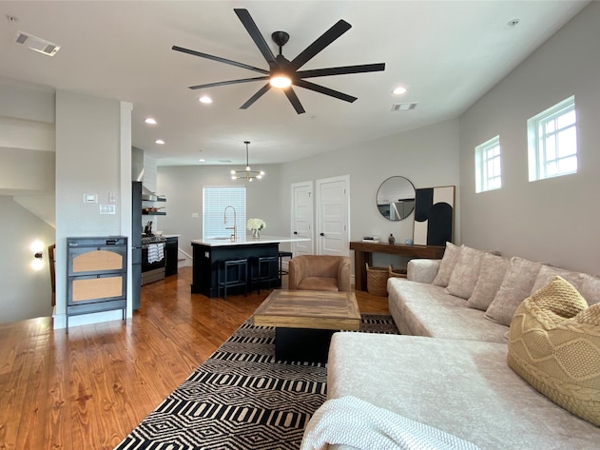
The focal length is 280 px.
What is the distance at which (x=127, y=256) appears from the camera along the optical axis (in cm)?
349

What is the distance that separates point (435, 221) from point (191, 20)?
3.99 metres

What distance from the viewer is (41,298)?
501 centimetres

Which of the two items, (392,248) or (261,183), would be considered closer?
(392,248)

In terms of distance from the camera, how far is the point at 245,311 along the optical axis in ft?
12.5

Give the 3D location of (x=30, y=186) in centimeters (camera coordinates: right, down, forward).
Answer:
(-343, -49, 357)

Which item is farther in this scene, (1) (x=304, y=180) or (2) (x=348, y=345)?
(1) (x=304, y=180)

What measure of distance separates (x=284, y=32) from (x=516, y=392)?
2660 millimetres

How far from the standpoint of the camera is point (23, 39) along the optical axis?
2.31m

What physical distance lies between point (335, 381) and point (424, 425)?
463 mm

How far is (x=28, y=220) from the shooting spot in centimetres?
475

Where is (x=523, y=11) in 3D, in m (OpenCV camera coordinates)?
(1.62, -1.54, 2.00)

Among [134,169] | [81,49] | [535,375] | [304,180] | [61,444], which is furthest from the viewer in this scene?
[304,180]

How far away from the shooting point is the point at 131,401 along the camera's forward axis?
189cm

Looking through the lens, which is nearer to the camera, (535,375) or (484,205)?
(535,375)

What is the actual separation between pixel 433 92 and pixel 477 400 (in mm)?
3262

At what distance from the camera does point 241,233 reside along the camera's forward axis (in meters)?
7.70

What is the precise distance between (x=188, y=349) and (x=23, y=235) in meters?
4.29

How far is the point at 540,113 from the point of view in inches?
96.3

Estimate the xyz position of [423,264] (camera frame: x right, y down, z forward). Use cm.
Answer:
(154, 49, 345)

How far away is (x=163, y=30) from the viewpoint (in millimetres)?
2211

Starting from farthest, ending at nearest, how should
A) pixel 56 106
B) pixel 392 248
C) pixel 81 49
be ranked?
pixel 392 248, pixel 56 106, pixel 81 49

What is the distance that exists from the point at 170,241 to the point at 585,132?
6906mm
